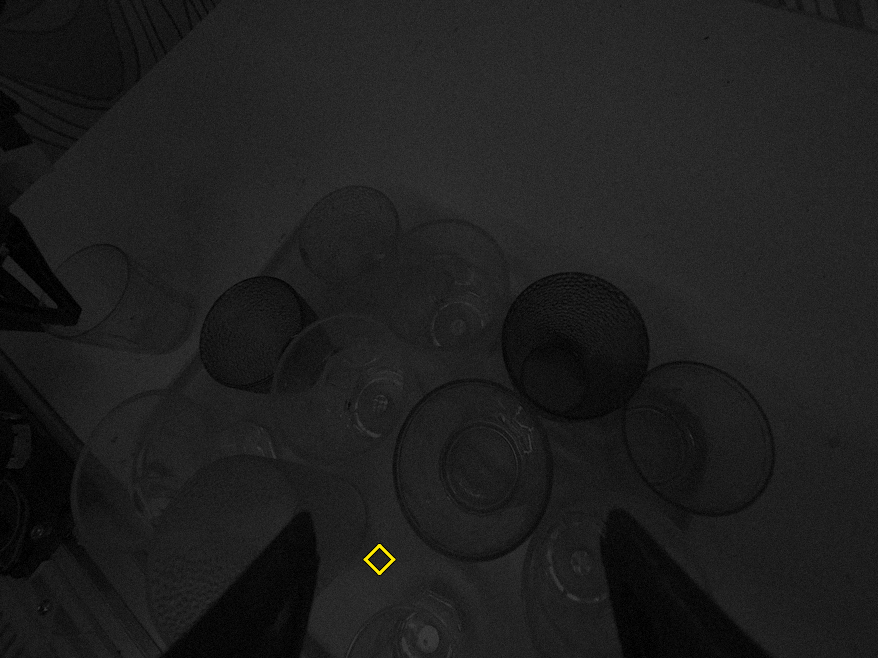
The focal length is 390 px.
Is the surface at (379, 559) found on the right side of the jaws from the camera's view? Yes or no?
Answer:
no
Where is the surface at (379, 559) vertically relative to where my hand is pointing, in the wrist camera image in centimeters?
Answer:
Seen from the wrist camera, the surface at (379, 559) sits off the gripper axis vertically, at 18.1 centimeters down.
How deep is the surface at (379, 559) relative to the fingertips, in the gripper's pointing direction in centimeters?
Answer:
The forward distance from the fingertips along the approach axis to the surface at (379, 559) is 10.9 centimeters.
